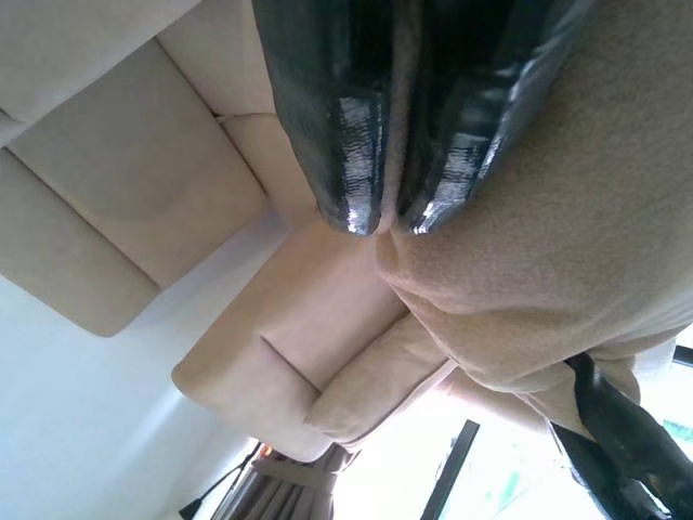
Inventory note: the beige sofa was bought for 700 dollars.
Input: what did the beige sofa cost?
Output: 700 dollars
Input: Is the point at (563, 260) less than 0.22 metres out from the lens? Reply YES or NO.
Output: YES
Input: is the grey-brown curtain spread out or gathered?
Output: gathered, with a band around it
Input: distance camera point (405, 342)
Output: About 0.877 metres
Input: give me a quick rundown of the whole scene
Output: Shiny black gripper fingers at the top edge are around a fold of tan fabric that fills the right side of the view. Behind it is beige padded seating against a pale, smooth surface. A gathered grey-brown curtain and a very bright window area show along the bottom.
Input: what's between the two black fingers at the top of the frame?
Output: A fold of tan fabric is between the two black fingers.
Input: What's the depth to point (583, 228)?
Output: About 0.090 metres
